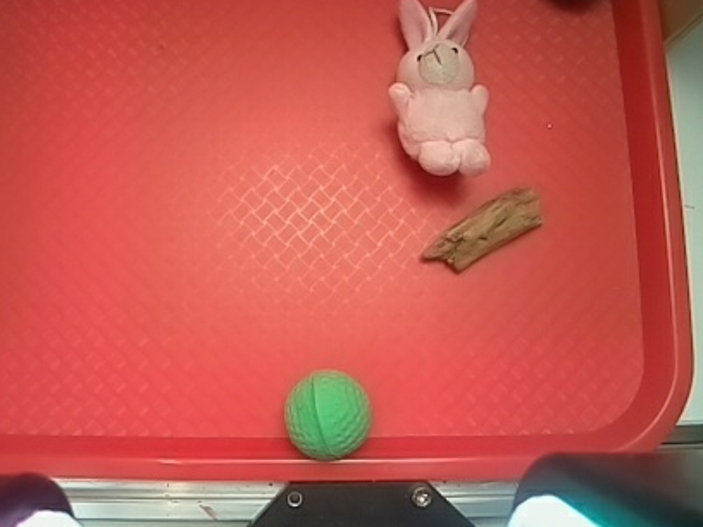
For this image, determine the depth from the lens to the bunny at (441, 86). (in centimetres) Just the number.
27.8
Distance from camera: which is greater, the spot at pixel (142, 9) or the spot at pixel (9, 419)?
spot at pixel (142, 9)
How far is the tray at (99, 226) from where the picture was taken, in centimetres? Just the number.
28.7
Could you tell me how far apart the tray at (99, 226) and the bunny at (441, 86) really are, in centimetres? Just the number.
18.5
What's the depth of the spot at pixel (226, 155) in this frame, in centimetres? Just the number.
29.9
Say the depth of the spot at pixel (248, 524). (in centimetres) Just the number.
25.5
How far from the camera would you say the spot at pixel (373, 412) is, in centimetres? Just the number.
28.2
